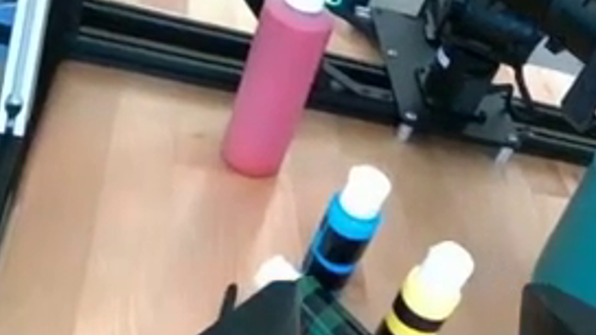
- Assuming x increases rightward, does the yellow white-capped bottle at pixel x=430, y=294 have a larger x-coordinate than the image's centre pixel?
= yes
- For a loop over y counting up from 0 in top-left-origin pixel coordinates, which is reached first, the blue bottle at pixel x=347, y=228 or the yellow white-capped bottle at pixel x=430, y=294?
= the blue bottle
